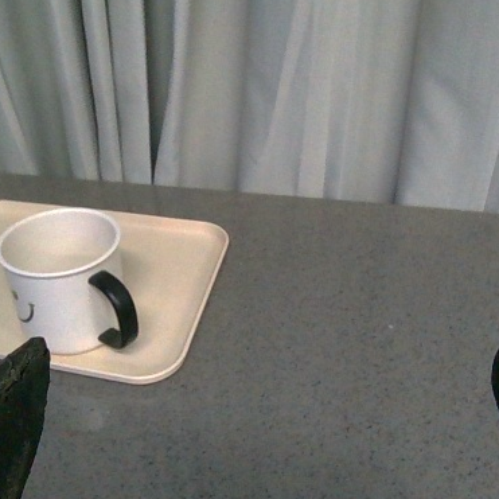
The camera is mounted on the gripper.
the mug at (58,256) camera range = 46.1 cm
length estimate for the mug at (58,256) = 11.9 cm
required jaw opening for the mug at (58,256) = 8.3 cm
